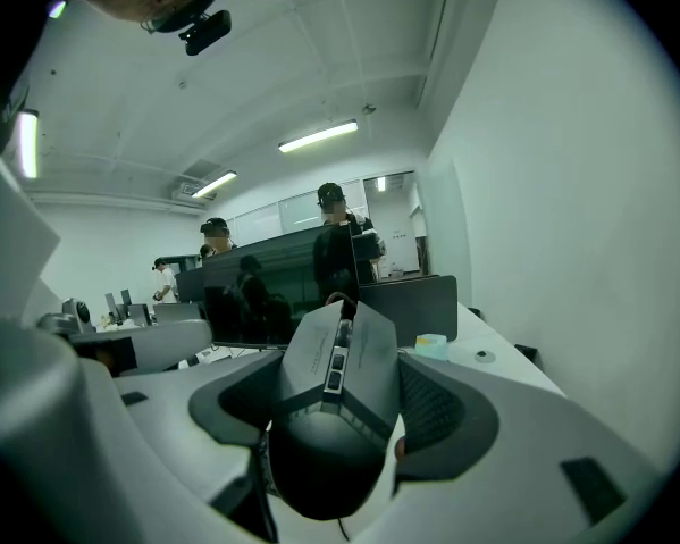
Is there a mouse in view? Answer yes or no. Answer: Yes.
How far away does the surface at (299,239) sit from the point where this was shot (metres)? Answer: The surface at (299,239) sits about 0.49 m away.
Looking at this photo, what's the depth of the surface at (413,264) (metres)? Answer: 3.12 m.
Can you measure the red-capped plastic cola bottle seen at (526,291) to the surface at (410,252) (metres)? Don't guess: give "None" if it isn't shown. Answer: None
